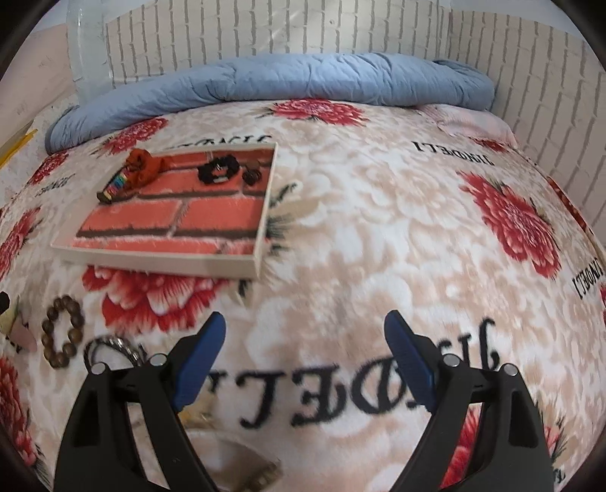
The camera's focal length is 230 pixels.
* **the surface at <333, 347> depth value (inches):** 7.1
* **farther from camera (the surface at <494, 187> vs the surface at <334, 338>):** surface at <494, 187>
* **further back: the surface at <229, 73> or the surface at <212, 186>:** surface at <229, 73>
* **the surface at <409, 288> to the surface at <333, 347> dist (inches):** 3.8
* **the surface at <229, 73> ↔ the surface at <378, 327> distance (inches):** 32.5
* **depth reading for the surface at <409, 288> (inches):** 8.4
